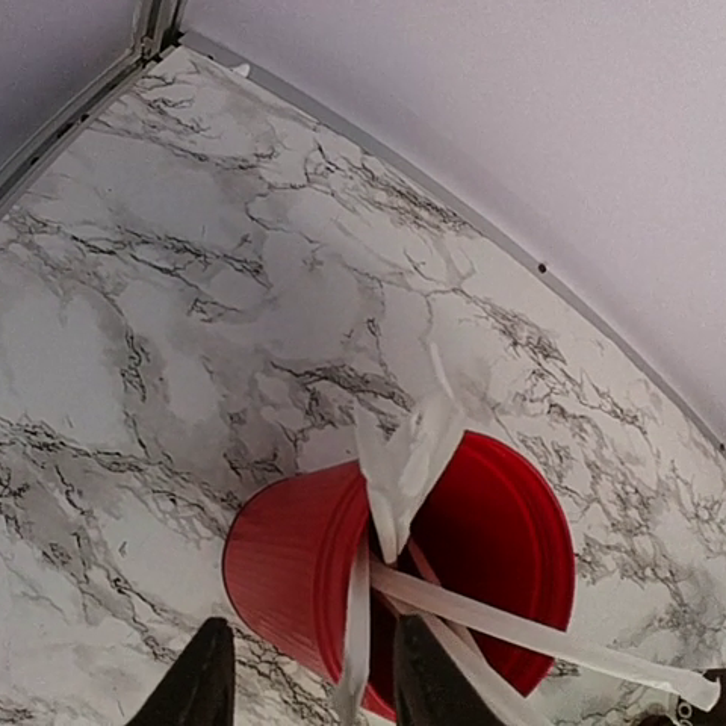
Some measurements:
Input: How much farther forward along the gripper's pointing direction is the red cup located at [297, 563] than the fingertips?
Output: 6.4 centimeters.
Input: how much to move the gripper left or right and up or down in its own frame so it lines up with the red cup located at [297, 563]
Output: 0.5 centimeters to the left, 4.3 centimeters down.
